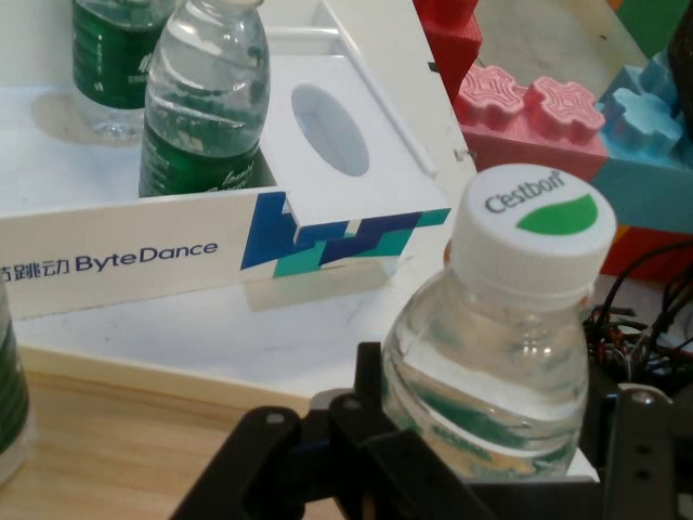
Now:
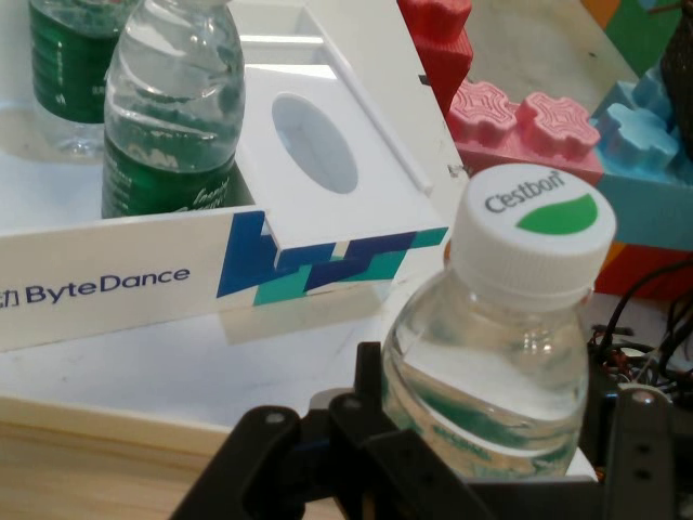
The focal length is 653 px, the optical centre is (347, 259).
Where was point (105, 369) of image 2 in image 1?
[142, 331]
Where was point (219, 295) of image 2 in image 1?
[243, 267]
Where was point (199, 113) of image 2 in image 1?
[230, 104]
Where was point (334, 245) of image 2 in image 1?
[347, 223]
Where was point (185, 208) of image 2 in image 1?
[215, 188]
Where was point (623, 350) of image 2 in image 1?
[619, 328]
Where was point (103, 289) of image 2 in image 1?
[142, 260]
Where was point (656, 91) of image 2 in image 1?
[663, 76]
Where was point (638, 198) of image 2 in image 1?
[641, 182]
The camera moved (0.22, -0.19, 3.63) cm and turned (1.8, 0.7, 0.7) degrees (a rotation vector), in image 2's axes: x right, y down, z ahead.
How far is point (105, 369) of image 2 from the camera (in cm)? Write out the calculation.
In image 1: (142, 331)
Lens distortion: small
Corrected for the turn = (142, 331) rotated by (-1.8, -0.7, -0.7) degrees = (133, 355)
Parallax in x = 133 − 105 = 28 px
Pixels from centre = 133 − 347 = -214 px
Depth = (focal length × move right − pixels from centre × move ahead) ÷ parallax = (653 × 0.22 − (-214) × 3.63) ÷ 28 = (143.66 − (-776.82)) ÷ 28 = 920.48 ÷ 28 = 32.9 cm
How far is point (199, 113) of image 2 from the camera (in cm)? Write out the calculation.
In image 1: (230, 104)
Lens distortion: small
Corrected for the turn = (230, 104) rotated by (-1.8, -0.7, -0.7) degrees = (221, 127)
Parallax in x = 221 − 199 = 22 px
Pixels from centre = 221 − 347 = -126 px
Depth = (focal length × move right − pixels from centre × move ahead) ÷ parallax = (653 × 0.22 − (-126) × 3.63) ÷ 22 = (143.66 − (-457.38)) ÷ 22 = 601.04 ÷ 22 = 27.3 cm
